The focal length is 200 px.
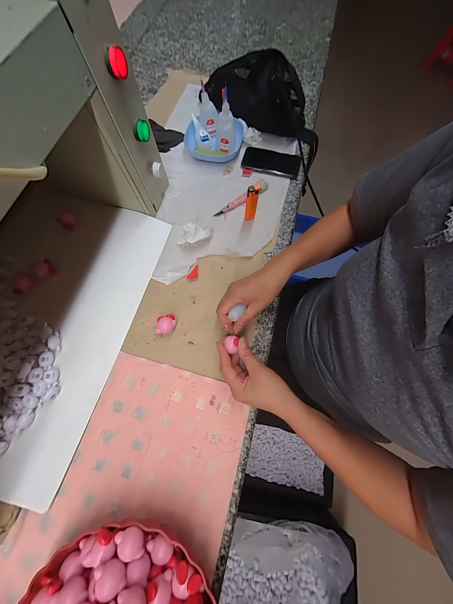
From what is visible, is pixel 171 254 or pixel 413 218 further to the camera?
pixel 171 254

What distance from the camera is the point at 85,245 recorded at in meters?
0.413

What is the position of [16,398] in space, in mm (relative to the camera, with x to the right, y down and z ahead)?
(-326, 150, 311)

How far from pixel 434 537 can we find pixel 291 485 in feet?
2.751

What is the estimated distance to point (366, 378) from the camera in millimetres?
235

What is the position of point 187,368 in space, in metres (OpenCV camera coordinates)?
(-0.069, 0.117, 0.355)

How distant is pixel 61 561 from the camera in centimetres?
26.3

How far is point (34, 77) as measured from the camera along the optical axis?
0.619ft

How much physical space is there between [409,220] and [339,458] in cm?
30.2

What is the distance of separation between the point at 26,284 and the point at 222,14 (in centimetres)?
108.5

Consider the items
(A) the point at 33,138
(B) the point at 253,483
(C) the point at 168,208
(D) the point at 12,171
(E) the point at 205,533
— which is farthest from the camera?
(B) the point at 253,483

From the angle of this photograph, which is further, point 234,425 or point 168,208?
point 168,208

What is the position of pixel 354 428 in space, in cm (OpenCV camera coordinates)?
(23.0, 22.8, 36.4)

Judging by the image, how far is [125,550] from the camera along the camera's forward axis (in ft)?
0.783

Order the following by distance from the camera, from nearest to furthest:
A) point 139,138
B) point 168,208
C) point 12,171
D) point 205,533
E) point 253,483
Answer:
point 12,171
point 205,533
point 139,138
point 168,208
point 253,483

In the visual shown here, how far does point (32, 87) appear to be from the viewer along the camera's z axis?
0.189 meters

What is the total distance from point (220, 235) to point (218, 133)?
235 mm

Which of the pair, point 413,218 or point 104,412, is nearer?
point 413,218

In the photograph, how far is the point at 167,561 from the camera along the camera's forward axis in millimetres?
251

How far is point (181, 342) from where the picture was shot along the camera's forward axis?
0.369 metres

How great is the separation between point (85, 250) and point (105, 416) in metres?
0.315

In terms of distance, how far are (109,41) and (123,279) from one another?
32.6cm

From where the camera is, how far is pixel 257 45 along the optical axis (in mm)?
640
